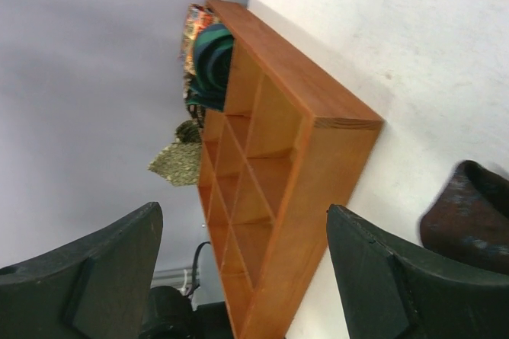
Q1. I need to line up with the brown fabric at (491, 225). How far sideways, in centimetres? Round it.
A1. Right: 9 centimetres.

